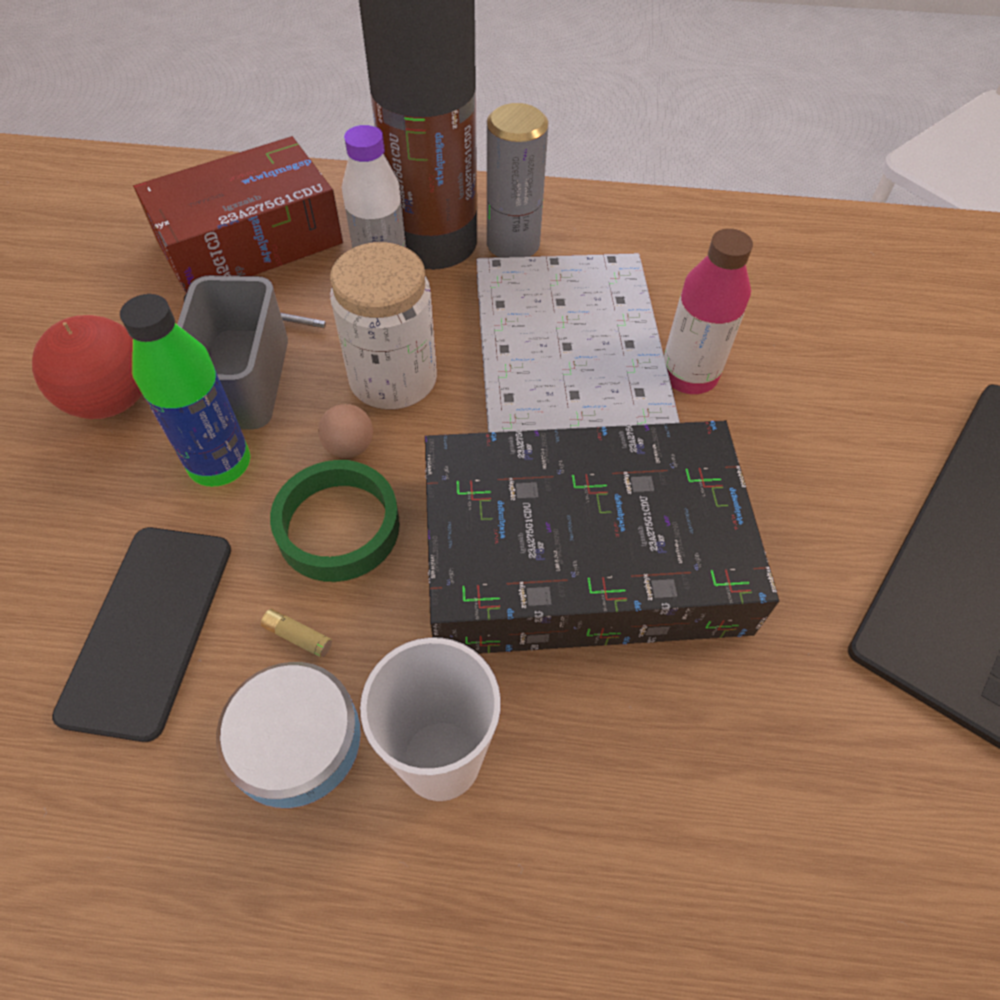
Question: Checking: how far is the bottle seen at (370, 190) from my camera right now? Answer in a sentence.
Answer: It's 64.1 centimeters away.

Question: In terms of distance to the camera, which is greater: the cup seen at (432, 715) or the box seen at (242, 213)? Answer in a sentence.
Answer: My answer is the box.

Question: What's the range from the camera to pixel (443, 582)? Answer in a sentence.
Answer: I'd say 51.1 centimeters.

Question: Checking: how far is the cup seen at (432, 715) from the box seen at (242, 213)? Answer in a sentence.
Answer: It comes to 48.0 centimeters.

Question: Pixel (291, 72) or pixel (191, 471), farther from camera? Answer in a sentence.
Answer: Pixel (291, 72) sits farther back.

